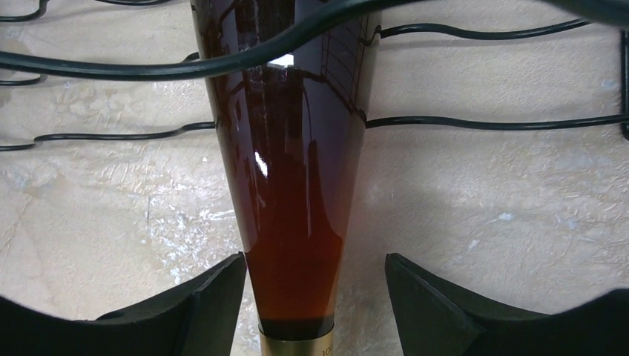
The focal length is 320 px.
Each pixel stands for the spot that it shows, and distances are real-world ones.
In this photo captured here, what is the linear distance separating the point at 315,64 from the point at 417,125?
0.251 ft

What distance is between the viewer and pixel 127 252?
18.9cm

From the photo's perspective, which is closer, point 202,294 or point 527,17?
point 202,294

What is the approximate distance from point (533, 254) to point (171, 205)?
0.615ft

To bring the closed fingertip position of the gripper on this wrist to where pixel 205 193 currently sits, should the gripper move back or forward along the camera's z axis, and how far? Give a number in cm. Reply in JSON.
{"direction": "forward", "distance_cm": 3.3}

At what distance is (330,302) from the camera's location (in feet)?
0.396

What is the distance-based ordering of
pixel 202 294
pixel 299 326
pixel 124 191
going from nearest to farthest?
pixel 202 294 < pixel 299 326 < pixel 124 191

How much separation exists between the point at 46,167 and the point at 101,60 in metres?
0.077

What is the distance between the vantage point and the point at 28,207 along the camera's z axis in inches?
8.04

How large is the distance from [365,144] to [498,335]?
0.117m

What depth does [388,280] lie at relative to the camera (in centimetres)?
13.3

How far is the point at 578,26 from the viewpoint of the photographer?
0.130 metres

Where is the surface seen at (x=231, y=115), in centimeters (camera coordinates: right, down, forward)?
(-3.0, -2.2, 10.8)

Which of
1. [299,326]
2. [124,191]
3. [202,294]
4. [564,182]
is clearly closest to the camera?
[202,294]

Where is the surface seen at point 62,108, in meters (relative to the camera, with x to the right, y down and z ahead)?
(-0.160, -0.046, 0.198)

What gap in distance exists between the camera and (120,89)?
0.620 ft

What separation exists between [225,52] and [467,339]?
0.106 meters

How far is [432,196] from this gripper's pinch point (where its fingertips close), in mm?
64

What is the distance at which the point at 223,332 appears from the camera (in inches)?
4.14

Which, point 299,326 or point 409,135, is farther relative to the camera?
point 409,135

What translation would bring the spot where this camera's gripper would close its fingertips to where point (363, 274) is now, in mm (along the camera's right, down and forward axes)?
(24, 11, 16)

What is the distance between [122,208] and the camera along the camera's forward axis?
190 mm

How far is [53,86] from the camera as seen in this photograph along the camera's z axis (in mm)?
199

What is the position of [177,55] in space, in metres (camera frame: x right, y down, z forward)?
(-0.080, -0.071, 0.180)

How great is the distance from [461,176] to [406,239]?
40 millimetres

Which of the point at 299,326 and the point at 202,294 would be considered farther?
the point at 299,326

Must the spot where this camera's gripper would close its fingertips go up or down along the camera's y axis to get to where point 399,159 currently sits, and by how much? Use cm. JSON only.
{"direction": "up", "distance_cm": 4.7}
